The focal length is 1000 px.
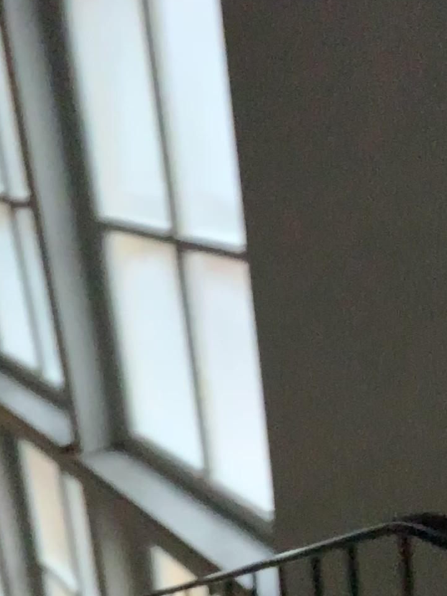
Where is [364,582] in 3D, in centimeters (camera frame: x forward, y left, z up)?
(208, -30, -61)

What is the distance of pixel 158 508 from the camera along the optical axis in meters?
3.47

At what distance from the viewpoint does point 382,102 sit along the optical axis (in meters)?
1.80

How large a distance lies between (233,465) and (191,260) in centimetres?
66

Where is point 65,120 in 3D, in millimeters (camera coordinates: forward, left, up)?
(3737, 560, 629)

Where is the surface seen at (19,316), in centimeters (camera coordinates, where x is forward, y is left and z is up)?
(420, 83, -8)

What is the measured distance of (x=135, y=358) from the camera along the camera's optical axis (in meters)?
3.80

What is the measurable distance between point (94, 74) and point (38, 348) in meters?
1.13

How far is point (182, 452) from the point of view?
3.51 m

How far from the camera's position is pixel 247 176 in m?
2.27

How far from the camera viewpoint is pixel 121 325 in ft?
12.7

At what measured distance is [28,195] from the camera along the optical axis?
153 inches

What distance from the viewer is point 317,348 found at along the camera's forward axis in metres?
2.16

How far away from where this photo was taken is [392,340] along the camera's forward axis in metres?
1.91
